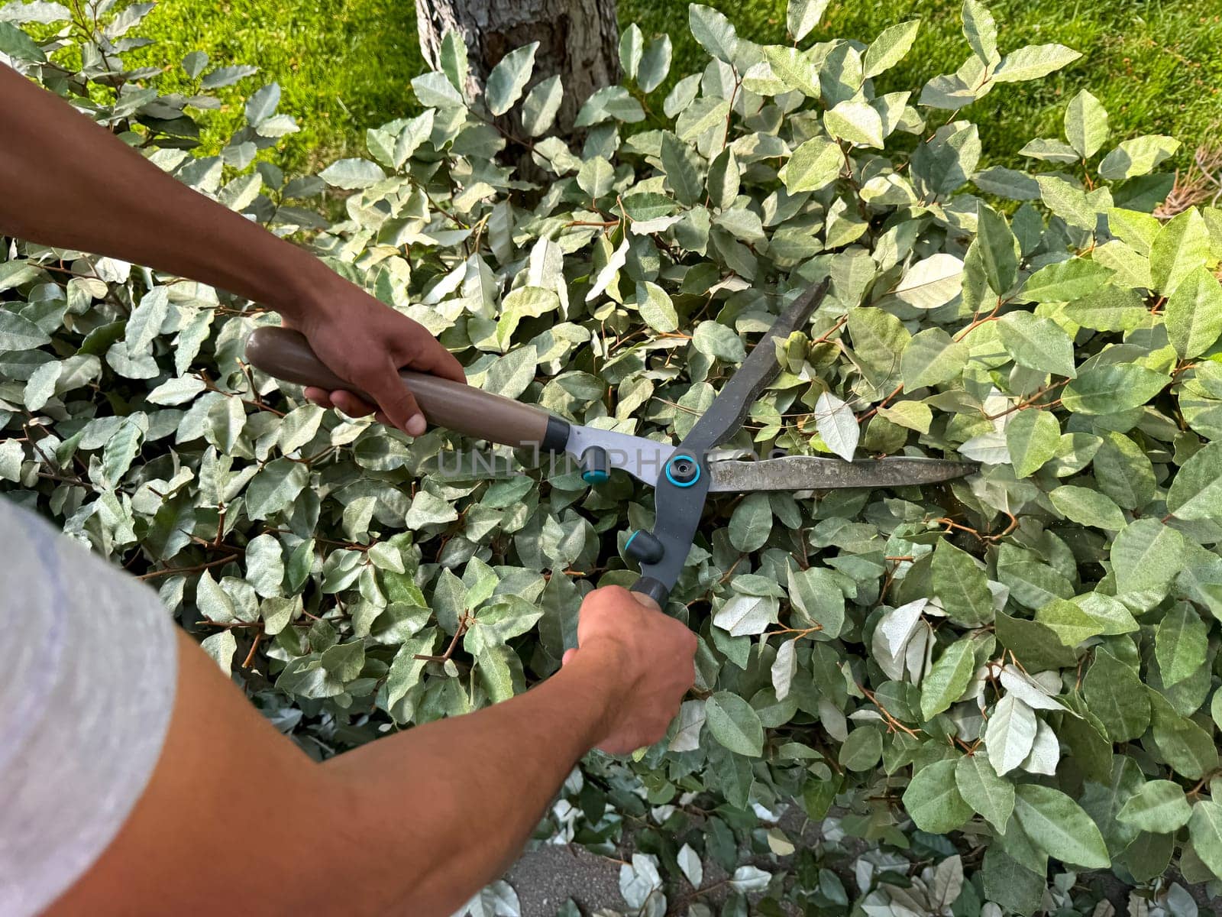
The green leaf at (1112, 388) — depth in cm?
About 61.2 cm

how about the metal blade at (831, 472), is it farther than 52 cm from the camera
Yep

Does the gap between the lens and the hedge shears at (627, 452) exceed 100 cm?
Nope

Which object has the greater depth, the point at (332, 299) or the point at (172, 118)?
The point at (172, 118)

Estimate the distance from the camera to the point at (558, 628). Use cm.
About 70.2 cm

